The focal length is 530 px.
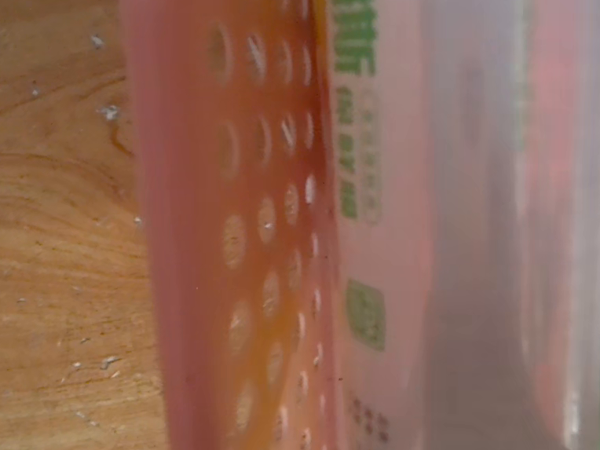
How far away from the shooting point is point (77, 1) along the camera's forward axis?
0.548ft

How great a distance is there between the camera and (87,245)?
18.3cm

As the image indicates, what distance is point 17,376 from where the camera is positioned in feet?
0.652

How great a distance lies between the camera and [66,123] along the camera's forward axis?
0.176 m

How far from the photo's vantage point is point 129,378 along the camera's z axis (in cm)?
19.0

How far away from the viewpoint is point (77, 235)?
0.183 m

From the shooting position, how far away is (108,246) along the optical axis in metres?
0.182

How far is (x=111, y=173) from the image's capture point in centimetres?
17.6

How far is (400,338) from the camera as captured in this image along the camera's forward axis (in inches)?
3.49
